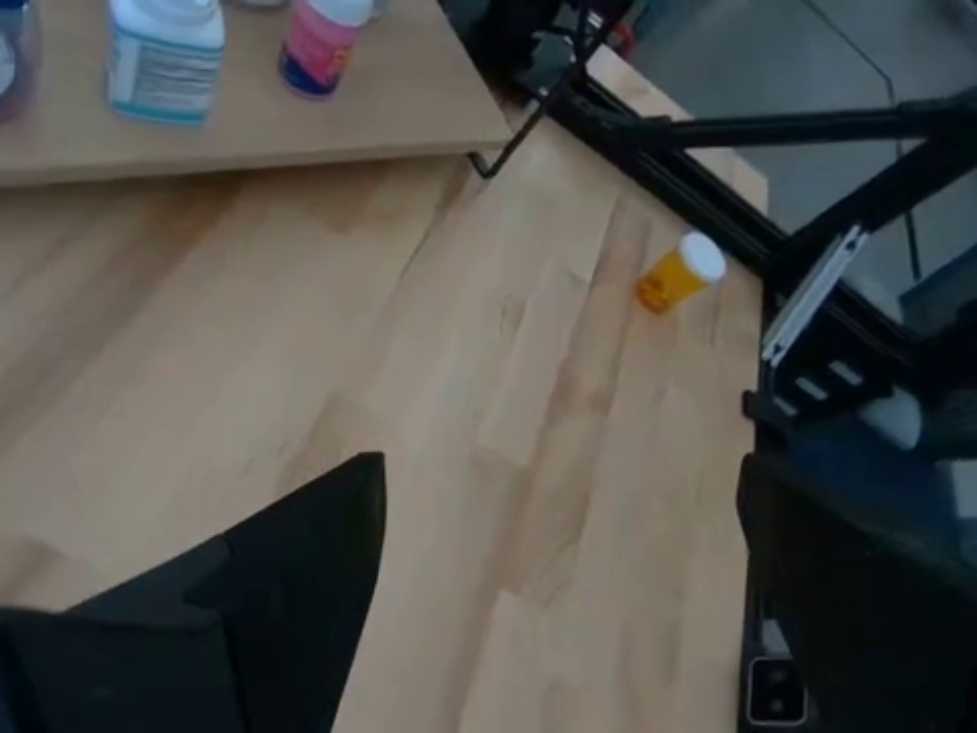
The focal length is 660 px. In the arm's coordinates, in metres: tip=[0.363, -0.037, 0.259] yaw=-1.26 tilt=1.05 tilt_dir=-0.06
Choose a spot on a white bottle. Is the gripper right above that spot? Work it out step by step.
White bottle: pixel (167, 31)
Where the gripper would land: (228, 695)
Offset right in the image ≈ -0.112 m
Offset up in the image ≈ 0.259 m
Image right, in the arm's axes = (cos(yaw), sin(yaw)) = (cos(-1.26), sin(-1.26)) = (0.306, -0.952)
Image up, in the arm's axes = (-sin(yaw), cos(yaw)) = (0.952, 0.306)
Move = offset right × image right + offset up × image up = -0.112 × (0.306, -0.952) + 0.259 × (0.952, 0.306) = (0.212, 0.186) m
Goal = tip + move = (0.363, -0.037) + (0.212, 0.186) = (0.575, 0.149) m
Length of the move = √(0.212² + 0.186²) = 0.282 m
Lined up (within 0.02 m)? 0.282 ≥ 0.02, so no
